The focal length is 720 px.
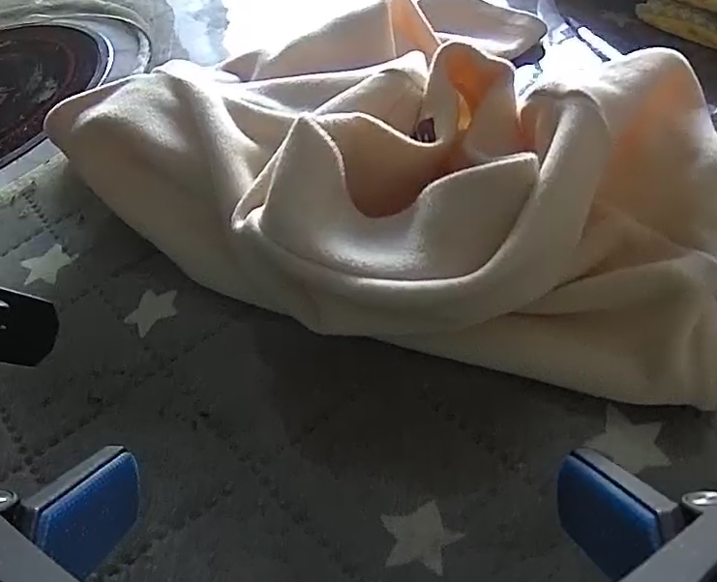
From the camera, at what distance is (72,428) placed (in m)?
0.21

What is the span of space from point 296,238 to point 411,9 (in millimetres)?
170

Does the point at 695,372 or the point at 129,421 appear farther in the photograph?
the point at 129,421

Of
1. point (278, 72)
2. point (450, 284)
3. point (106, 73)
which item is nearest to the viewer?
point (450, 284)

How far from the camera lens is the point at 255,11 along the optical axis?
0.44 meters

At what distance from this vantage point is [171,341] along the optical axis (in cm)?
24.0

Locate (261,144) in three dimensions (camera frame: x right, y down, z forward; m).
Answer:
(-0.034, -0.052, 0.248)

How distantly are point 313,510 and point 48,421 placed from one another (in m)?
0.09

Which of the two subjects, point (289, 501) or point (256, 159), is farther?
point (256, 159)

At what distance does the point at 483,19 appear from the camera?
0.39m

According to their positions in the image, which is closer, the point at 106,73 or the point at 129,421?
the point at 129,421

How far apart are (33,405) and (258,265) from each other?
93 millimetres

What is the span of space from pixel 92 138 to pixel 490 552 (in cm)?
20.6

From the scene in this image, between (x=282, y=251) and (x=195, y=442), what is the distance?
6.5cm

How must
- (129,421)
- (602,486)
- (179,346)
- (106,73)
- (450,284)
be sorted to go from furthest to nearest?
1. (106,73)
2. (179,346)
3. (129,421)
4. (450,284)
5. (602,486)

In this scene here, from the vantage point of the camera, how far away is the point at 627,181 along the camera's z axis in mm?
215

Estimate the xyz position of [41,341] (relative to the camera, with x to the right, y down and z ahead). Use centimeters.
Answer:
(-7.4, 1.2, 15.6)

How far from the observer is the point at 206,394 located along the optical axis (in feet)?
0.73

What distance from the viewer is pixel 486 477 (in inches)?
7.70

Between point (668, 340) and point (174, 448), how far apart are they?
0.15 meters

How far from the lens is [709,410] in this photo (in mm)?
194

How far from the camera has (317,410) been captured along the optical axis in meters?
0.22

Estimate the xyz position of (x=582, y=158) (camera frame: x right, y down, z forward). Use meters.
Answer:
(0.062, -0.037, 0.190)
